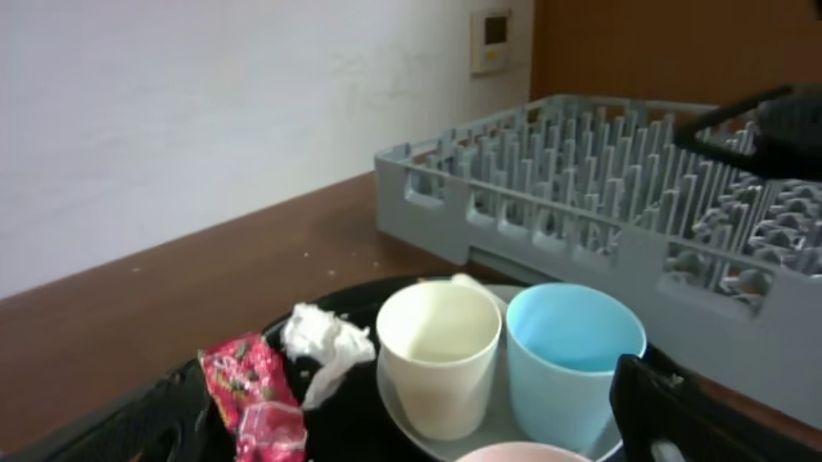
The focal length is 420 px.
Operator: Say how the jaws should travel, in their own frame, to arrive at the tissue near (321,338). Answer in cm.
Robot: left: 7.6 cm, down: 16.5 cm and forward: 20.8 cm
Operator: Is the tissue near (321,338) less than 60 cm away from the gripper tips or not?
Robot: yes
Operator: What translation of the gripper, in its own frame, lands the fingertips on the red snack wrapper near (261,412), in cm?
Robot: left: 10.7 cm, down: 17.5 cm and forward: 13.9 cm
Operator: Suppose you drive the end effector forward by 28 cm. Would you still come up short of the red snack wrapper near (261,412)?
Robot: no
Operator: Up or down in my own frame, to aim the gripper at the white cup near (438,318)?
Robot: down
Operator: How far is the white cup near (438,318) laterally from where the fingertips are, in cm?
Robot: right: 1.9 cm
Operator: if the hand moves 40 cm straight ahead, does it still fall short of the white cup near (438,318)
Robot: no
